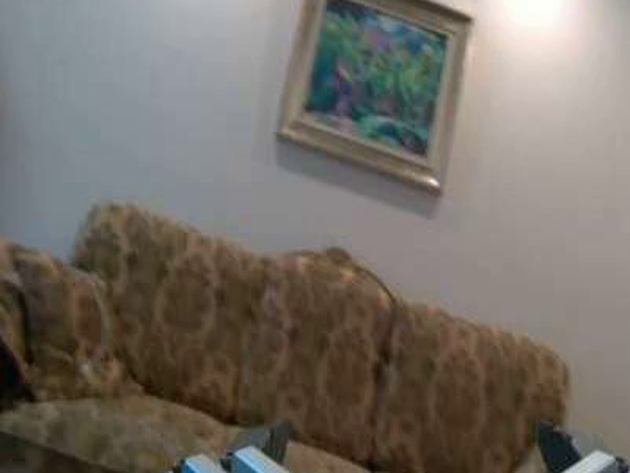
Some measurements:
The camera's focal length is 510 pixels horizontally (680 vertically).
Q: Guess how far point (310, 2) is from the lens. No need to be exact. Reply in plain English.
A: I'd estimate 8 ft.
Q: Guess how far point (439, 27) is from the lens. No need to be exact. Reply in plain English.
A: I'd estimate 8 ft.
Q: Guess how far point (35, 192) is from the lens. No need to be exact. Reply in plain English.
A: I'd estimate 8 ft.
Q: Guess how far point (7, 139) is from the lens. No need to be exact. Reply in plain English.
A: I'd estimate 8 ft.
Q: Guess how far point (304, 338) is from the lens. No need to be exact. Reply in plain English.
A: I'd estimate 7 ft.
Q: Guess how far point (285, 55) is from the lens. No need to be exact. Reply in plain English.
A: I'd estimate 8 ft.
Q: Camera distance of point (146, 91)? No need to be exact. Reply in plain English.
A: The depth is 8 ft.
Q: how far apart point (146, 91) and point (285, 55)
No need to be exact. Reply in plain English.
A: That's roughly 2 ft.
